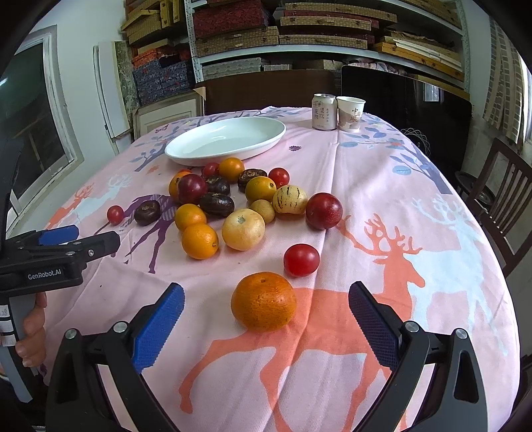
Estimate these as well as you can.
the white plate @ (242, 138) vs the big mandarin @ (263, 300) farther = white plate
the drink can @ (324, 104) distance from lens (m) = 0.408
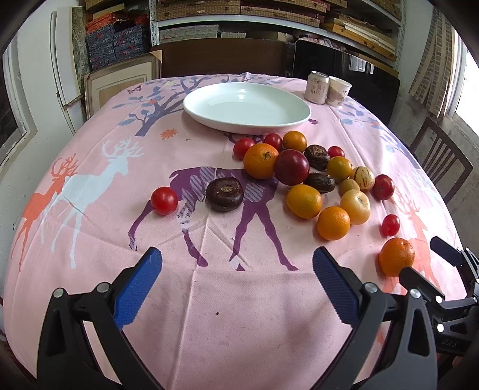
the big mandarin @ (260, 157) vs the cherry tomato @ (163, 196) farther = big mandarin
the white plate @ (233, 107) distance from lens (m) = 0.364
